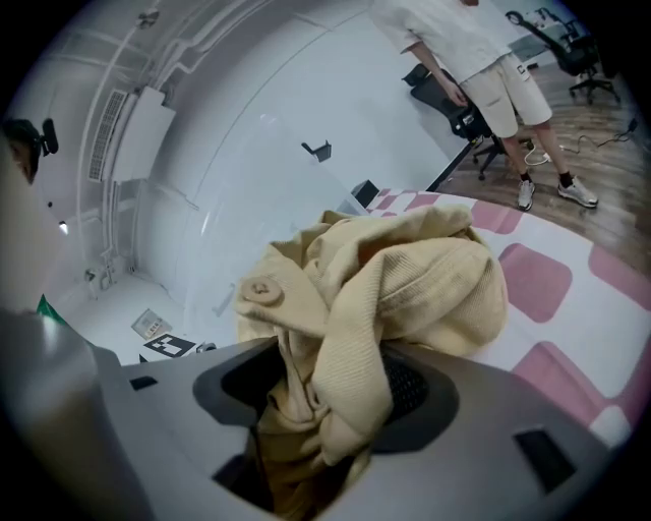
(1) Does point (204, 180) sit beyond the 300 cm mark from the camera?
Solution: No
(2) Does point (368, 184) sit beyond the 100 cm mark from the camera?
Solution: No
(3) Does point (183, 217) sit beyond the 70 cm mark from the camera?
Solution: Yes
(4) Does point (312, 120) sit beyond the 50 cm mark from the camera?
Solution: Yes
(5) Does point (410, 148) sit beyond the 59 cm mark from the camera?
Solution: Yes
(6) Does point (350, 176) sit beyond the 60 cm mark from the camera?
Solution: Yes
